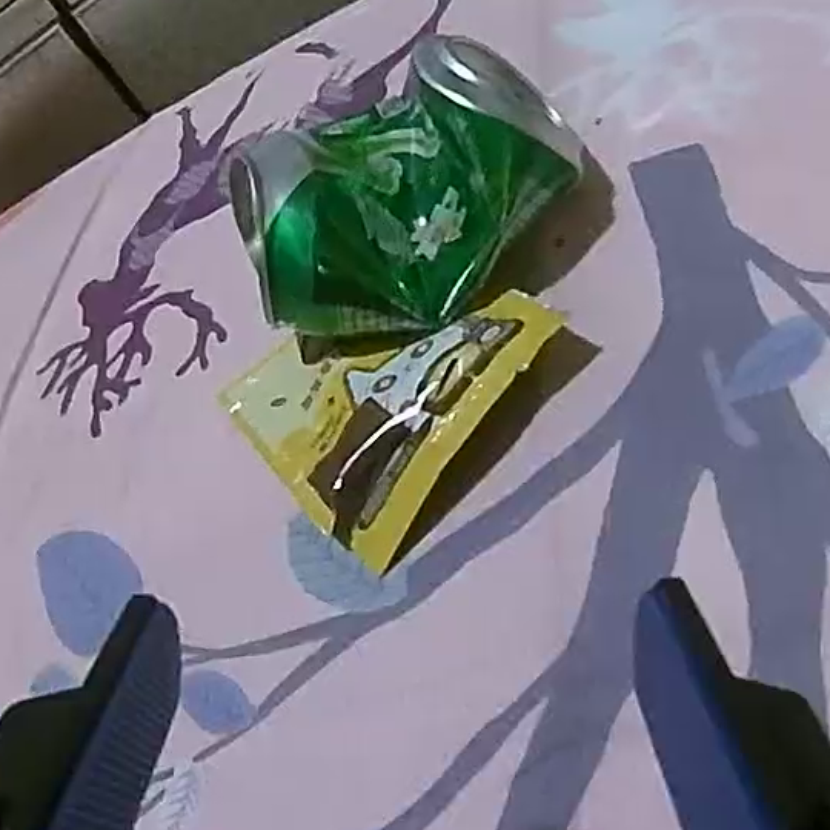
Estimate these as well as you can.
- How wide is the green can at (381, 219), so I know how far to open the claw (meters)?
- 0.093 m
